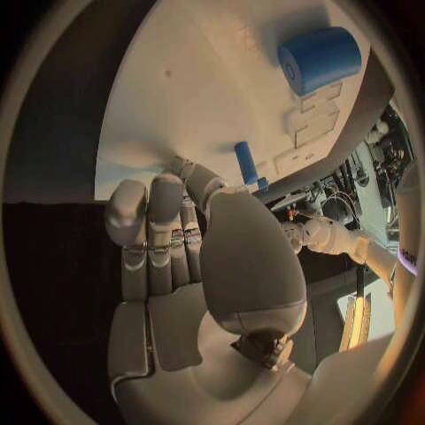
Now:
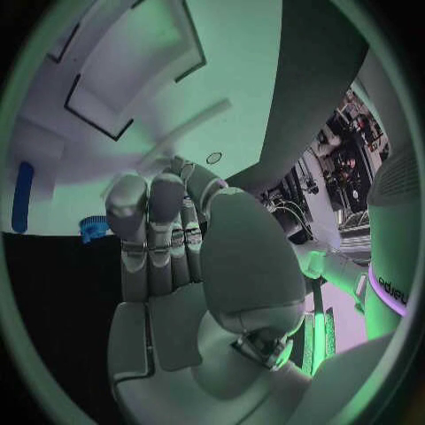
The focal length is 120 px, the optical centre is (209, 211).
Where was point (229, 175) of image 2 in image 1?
[308, 165]
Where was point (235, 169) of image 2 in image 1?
[313, 162]
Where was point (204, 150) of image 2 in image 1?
[307, 152]
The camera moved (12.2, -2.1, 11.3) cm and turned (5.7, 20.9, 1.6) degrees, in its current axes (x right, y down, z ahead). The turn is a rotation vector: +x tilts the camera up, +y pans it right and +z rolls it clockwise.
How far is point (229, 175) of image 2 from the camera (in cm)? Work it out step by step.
Match in image 1: (308, 165)
Lens distortion: too large to triangulate
Depth by eye ≈ 23.7 cm
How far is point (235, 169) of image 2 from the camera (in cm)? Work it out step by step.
Match in image 1: (313, 162)
Lens distortion: too large to triangulate
Depth by eye ≈ 22.2 cm
